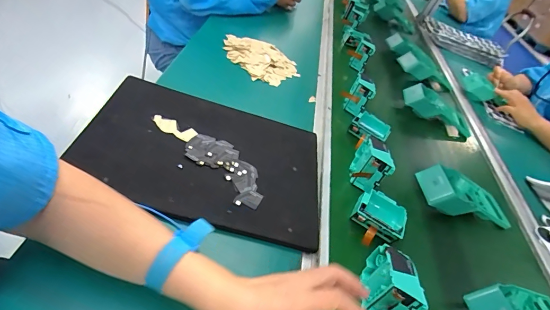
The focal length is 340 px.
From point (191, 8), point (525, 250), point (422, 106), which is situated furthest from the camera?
point (191, 8)

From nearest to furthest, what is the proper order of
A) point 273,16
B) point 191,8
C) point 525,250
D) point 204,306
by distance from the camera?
point 204,306 → point 525,250 → point 191,8 → point 273,16

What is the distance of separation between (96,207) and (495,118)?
1078mm

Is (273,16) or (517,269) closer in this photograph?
(517,269)

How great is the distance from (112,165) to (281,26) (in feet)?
2.470

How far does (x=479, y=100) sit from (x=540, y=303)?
2.307 ft

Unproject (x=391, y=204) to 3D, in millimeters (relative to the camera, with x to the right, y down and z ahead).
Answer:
(184, 78, 537)

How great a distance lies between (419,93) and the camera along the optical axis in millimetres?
826

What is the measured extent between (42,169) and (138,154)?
0.555ft

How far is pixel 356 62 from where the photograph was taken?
0.940 metres

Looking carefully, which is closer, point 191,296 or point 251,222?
point 191,296

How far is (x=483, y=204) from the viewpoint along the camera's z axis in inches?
24.65

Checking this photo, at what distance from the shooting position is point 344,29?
1.132 m

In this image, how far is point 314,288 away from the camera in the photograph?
302mm

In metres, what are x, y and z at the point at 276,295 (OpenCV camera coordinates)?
(0.001, 0.123, 0.299)

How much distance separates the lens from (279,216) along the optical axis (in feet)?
1.525

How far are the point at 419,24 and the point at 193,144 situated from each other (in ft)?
4.582

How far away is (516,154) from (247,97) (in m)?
0.799

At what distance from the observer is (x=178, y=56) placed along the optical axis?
108.7 cm

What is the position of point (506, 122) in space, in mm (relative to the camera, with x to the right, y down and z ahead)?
(675, -94, 994)

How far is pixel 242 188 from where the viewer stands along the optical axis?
47.8cm

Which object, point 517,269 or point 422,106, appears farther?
point 422,106

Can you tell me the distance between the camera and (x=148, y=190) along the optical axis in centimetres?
43.1
